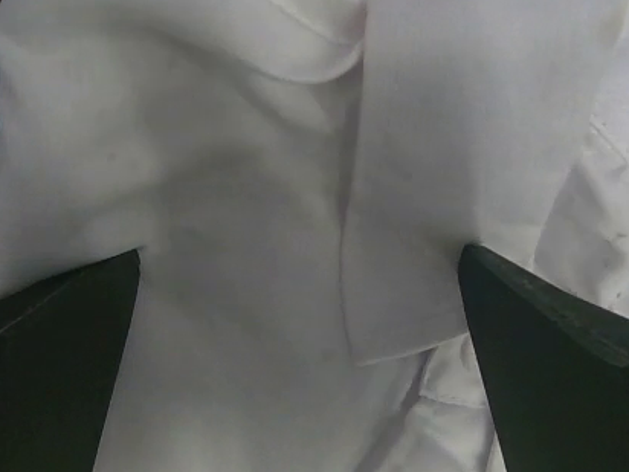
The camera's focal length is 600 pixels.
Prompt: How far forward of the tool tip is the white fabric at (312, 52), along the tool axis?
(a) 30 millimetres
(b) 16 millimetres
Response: b

